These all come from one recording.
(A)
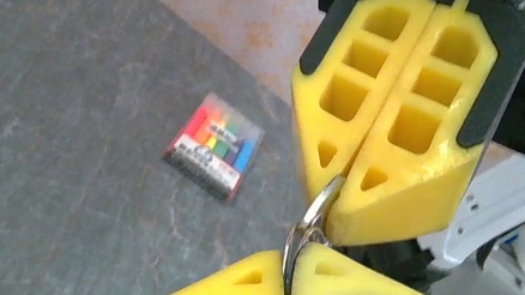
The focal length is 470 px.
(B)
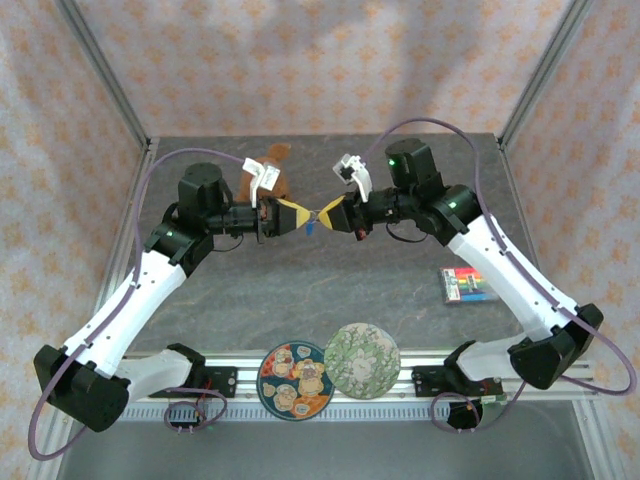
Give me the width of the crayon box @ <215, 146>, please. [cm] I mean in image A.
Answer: 9.3 centimetres
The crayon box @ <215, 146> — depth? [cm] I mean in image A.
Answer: 58.3 centimetres
